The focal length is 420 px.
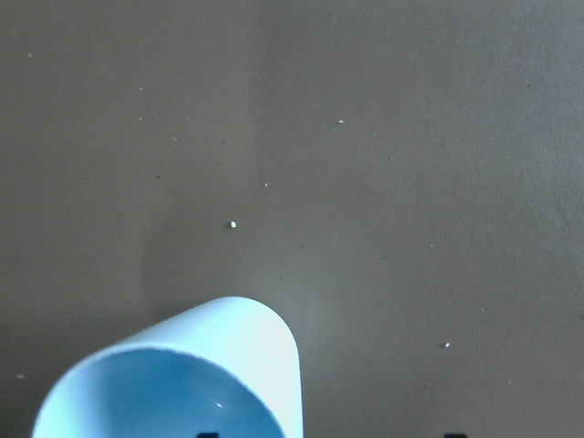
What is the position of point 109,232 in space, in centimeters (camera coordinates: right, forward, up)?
(-8.6, 19.7, -0.7)

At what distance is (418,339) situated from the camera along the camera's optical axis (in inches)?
7.28

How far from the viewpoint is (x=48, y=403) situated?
0.114 m

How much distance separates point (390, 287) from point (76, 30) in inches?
7.14

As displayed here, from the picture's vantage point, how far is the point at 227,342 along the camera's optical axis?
0.410 feet

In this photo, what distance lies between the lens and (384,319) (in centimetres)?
18.6

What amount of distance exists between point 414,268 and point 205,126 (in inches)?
4.36

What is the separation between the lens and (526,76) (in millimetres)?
170

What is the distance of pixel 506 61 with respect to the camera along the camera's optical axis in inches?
6.69

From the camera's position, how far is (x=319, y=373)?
0.191 m

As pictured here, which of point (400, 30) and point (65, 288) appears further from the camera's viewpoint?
point (65, 288)

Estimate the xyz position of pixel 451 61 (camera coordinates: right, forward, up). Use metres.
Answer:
(0.065, 0.173, 0.064)

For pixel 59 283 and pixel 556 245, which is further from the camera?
pixel 59 283

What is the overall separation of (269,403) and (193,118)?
0.127m

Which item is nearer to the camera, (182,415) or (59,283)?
(182,415)

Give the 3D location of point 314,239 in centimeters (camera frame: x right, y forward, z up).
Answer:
(0.9, 18.6, -1.0)

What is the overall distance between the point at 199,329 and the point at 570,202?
6.07 inches

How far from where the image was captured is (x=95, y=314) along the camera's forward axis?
0.202 meters

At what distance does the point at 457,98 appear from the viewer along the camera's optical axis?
0.174 meters

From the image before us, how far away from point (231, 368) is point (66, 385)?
0.046 m

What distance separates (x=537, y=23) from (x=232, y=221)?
15.0 cm
